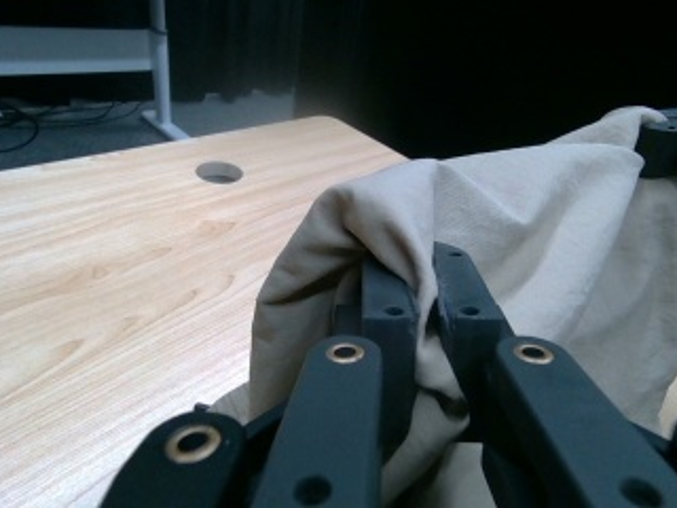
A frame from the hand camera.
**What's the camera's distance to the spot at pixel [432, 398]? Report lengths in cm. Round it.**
8

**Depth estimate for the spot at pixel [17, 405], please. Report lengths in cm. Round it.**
27

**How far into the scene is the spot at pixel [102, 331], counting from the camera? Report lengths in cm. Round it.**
32

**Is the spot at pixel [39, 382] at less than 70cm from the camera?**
yes

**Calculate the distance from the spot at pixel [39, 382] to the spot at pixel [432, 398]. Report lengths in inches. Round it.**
11

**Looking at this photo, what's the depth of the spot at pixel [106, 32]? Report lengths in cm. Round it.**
183

